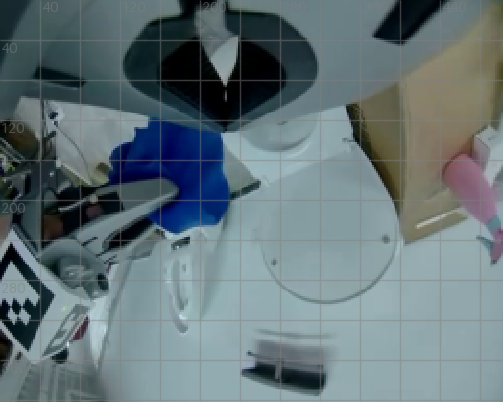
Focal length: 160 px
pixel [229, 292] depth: 786 mm
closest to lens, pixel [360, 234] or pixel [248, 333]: pixel [360, 234]
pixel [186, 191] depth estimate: 136 mm
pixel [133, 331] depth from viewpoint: 1069 mm
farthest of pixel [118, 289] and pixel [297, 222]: pixel [118, 289]
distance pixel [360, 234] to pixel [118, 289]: 3306 mm
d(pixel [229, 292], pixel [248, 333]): 245 mm
